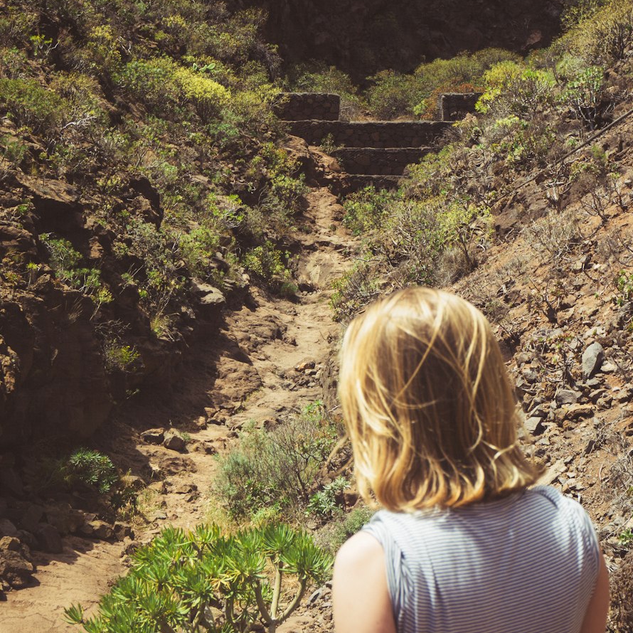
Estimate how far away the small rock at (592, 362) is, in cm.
548.4
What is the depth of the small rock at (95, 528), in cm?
576.6
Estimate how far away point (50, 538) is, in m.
5.285
